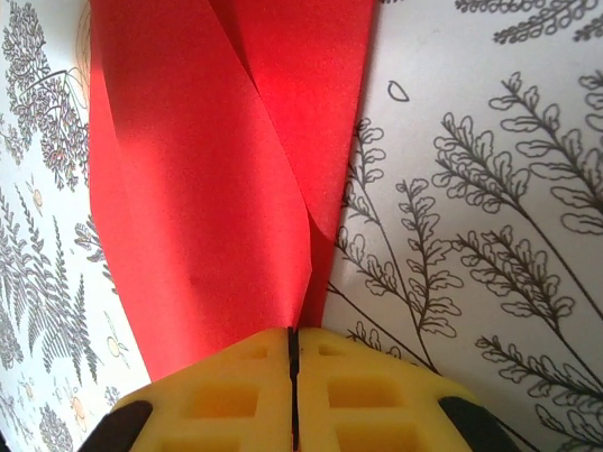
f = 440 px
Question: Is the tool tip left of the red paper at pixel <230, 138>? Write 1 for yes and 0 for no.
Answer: 0

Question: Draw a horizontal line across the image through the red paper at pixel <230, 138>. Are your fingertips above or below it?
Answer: below

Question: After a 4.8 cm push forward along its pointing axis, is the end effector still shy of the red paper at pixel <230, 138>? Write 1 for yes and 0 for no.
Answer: 0

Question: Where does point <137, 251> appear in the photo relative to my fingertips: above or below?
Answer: above

